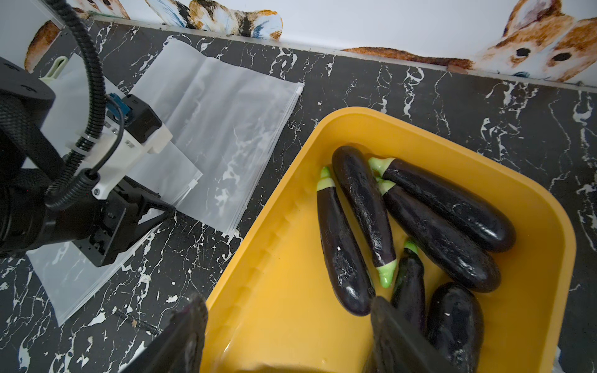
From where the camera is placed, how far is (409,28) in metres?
0.317

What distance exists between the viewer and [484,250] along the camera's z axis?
0.694 feet

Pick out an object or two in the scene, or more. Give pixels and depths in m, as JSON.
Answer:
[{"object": "yellow tray", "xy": [290, 225], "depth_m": 0.266}]

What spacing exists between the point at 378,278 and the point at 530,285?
0.131m

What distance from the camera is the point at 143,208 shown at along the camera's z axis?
222mm

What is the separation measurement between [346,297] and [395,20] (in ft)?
1.208

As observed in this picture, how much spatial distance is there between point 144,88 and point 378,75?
16.00 inches

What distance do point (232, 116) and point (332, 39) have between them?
0.716 ft

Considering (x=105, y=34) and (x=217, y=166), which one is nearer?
(x=217, y=166)

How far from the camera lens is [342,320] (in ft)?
0.769

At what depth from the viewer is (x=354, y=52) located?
0.361 metres

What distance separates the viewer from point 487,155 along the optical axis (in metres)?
0.281

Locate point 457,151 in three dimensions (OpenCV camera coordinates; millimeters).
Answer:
(166, -35, 206)

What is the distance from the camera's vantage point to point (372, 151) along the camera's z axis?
0.263 metres

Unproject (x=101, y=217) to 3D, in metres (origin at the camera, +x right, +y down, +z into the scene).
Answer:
(-0.179, 0.025, 0.199)

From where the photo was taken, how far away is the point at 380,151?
25.8 cm

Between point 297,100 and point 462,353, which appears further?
point 297,100

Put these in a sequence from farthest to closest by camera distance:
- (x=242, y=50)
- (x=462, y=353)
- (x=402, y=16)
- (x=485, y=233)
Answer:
(x=242, y=50) → (x=402, y=16) → (x=485, y=233) → (x=462, y=353)
